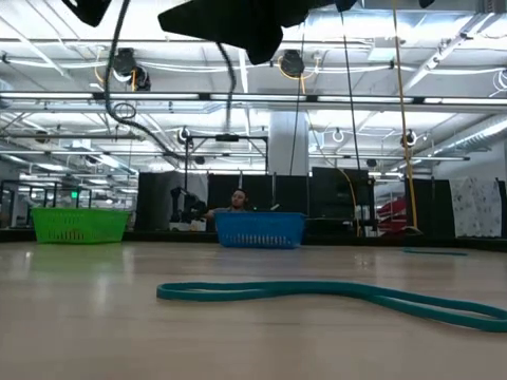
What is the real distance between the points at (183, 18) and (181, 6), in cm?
0.9
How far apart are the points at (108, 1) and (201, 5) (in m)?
0.106
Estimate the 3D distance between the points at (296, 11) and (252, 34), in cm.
3.7
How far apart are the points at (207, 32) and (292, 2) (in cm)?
6.6
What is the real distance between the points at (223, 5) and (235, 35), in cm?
2.4
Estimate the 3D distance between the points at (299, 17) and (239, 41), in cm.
5.0
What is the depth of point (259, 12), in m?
0.273
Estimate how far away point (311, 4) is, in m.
0.243
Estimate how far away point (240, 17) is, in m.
0.268
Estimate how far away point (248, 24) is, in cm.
26.9
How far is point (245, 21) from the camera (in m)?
0.269
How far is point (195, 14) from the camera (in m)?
0.257
